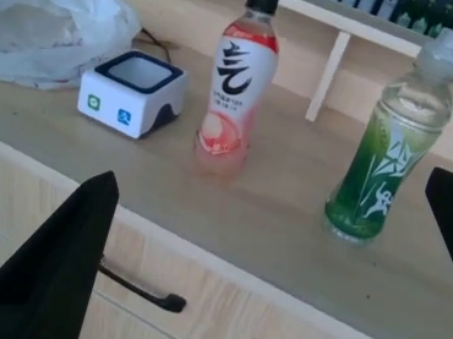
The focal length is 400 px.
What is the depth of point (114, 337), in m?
0.534
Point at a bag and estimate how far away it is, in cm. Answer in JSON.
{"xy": [25, 32], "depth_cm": 68.2}
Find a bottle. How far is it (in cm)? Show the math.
Location: (411, 113)
Edges: (371, 116), (426, 150)
Size in pixels = sqrt((426 - 371)^2 + (150 - 116)^2) = 65 px
Real size: about 5.9 cm
Depth = focal length * real size / size in pixels = 400 * 5.9 / 65 = 36.3 cm
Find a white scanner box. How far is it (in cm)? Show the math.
Location: (131, 94)
Edges: (89, 70), (179, 114)
Size in pixels = sqrt((179 - 89)^2 + (114 - 70)^2) = 100 px
Real size: about 12.8 cm
Depth = focal length * real size / size in pixels = 400 * 12.8 / 100 = 51.2 cm
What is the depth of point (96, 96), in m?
0.498
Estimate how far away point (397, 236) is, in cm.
49.2
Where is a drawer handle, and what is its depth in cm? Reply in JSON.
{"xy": [172, 302], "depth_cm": 42.8}
